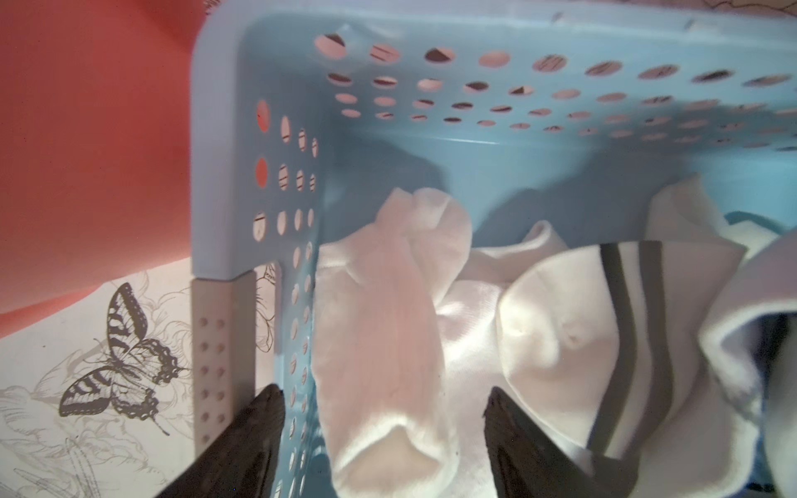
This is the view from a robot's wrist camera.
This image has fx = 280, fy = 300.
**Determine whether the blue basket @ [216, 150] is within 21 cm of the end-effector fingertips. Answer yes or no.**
yes

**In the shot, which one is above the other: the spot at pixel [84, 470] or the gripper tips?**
the gripper tips

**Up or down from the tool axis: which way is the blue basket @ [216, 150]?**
up

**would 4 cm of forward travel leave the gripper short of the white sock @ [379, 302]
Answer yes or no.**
no

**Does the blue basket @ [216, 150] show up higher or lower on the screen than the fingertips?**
higher

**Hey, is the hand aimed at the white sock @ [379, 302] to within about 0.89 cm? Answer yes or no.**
no

